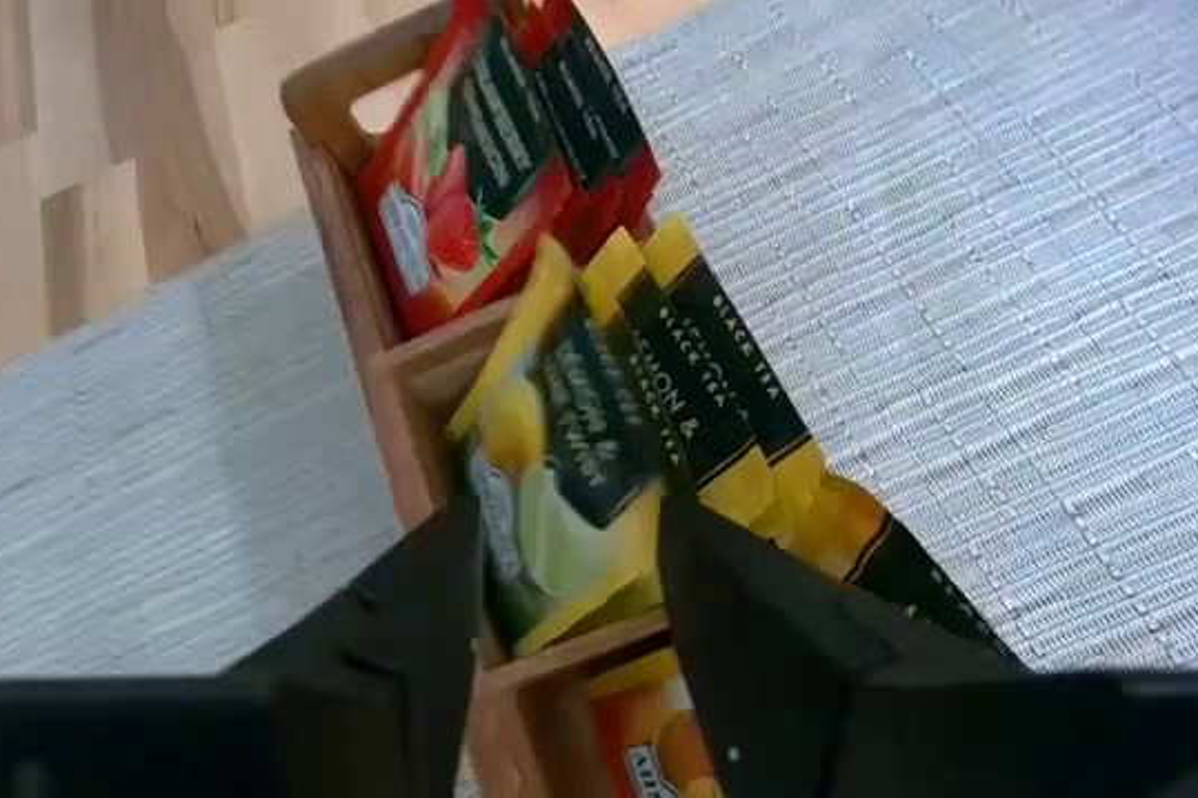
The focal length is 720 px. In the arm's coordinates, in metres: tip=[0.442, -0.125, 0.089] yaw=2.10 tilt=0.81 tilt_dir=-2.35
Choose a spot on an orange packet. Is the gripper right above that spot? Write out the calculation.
Orange packet: pixel (645, 743)
Going straight down, the gripper lands at: (611, 561)
Error right in the picture ≈ 0.002 m
Error up in the picture ≈ -0.032 m
Picture right, in the arm's axes = (cos(yaw), sin(yaw)) = (cos(2.10), sin(2.10)) = (-0.505, 0.863)
Picture up, in the arm's axes = (-sin(yaw), cos(yaw)) = (-0.863, -0.505)
Move = error right * picture right + error up * picture up = 0.002 * (-0.505, 0.863) + (-0.032) * (-0.863, -0.505) = (0.027, 0.018) m
Target = tip + move = (0.442, -0.125) + (0.027, 0.018) = (0.469, -0.107) m
Distance to move = sqrt(0.027^2 + 0.018^2) = 0.032 m
Lined up (within 0.02 m)? 0.032 >= 0.02, so no
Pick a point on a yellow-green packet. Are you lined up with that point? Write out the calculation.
Yellow-green packet: pixel (565, 479)
Going straight down, the gripper lands at: (611, 561)
Error right in the picture ≈ -0.009 m
Error up in the picture ≈ 0.017 m
Picture right, in the arm's axes = (cos(yaw), sin(yaw)) = (cos(2.10), sin(2.10)) = (-0.505, 0.863)
Picture up, in the arm's axes = (-sin(yaw), cos(yaw)) = (-0.863, -0.505)
Move = error right * picture right + error up * picture up = -0.009 * (-0.505, 0.863) + 0.017 * (-0.863, -0.505) = (-0.010, -0.016) m
Target = tip + move = (0.442, -0.125) + (-0.010, -0.016) = (0.432, -0.141) m
Distance to move = sqrt((-0.010)^2 + (-0.016)^2) = 0.019 m
Lined up (within 0.02 m)? 0.019 < 0.02, so yes
